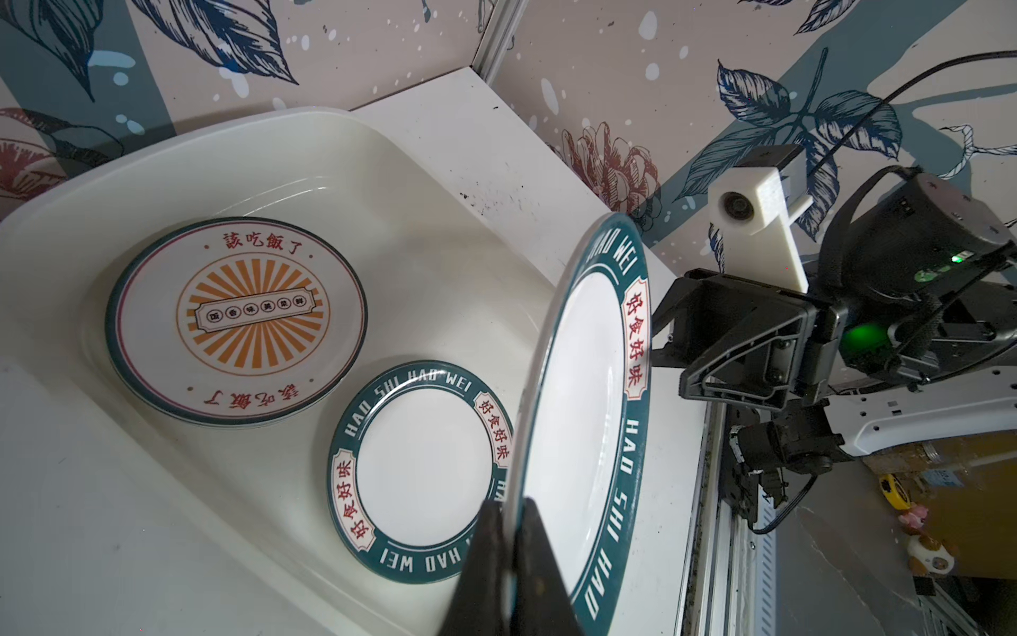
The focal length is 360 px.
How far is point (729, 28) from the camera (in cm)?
52.9
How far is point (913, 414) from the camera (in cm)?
40.3
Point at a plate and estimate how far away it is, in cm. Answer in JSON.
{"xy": [238, 306], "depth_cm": 31.5}
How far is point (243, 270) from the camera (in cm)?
32.8
